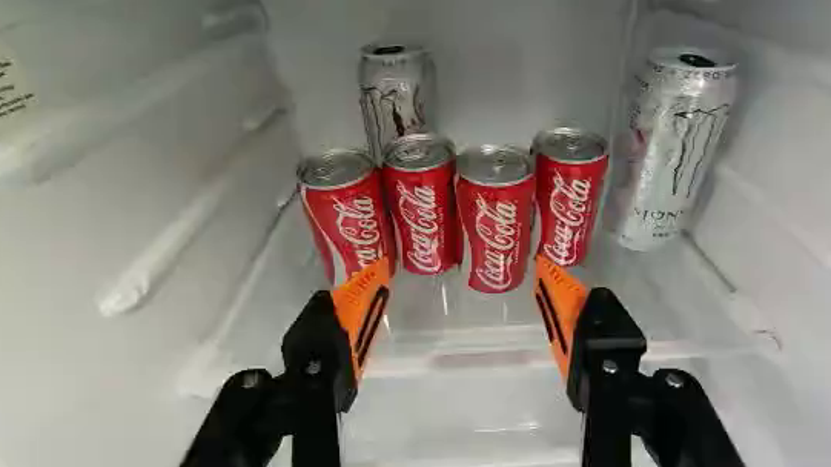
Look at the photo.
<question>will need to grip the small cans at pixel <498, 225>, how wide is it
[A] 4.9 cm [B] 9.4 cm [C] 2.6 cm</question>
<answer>[A] 4.9 cm</answer>
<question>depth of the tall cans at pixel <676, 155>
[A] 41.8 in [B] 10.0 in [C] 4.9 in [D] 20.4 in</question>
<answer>[B] 10.0 in</answer>
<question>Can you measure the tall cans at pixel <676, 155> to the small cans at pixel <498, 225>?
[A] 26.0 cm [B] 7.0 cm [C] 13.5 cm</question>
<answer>[C] 13.5 cm</answer>
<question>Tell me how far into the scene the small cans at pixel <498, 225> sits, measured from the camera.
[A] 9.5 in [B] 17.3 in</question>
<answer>[A] 9.5 in</answer>
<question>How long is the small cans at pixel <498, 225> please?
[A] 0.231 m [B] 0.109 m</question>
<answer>[B] 0.109 m</answer>
